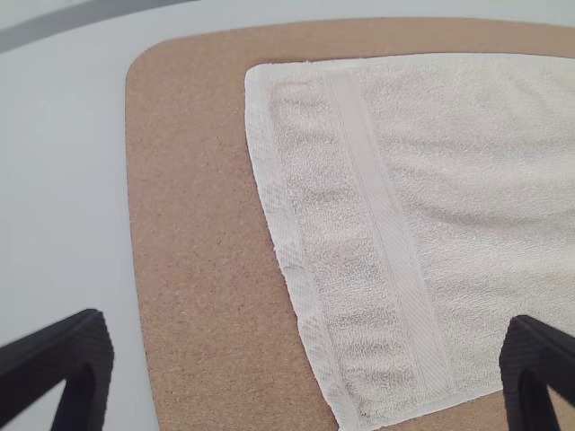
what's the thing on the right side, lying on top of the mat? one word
towel

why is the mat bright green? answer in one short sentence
the mat isn't green, it's brown.

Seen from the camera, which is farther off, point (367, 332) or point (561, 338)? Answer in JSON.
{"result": "point (367, 332)"}

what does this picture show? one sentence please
a whitish towel lies on a brown, cork-like mat on a pale surface, with the dark tips of a gripper at the bottom corners.

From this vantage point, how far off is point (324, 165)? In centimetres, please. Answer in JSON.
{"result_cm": 33.7}

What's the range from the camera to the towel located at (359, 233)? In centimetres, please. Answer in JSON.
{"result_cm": 32.4}

